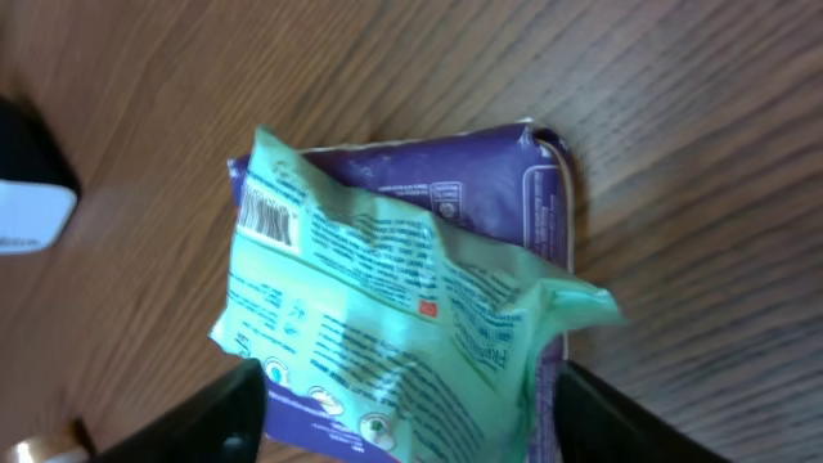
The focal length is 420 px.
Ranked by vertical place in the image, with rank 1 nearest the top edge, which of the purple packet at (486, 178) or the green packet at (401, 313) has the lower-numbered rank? The purple packet
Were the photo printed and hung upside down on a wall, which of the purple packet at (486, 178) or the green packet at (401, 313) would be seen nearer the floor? The purple packet
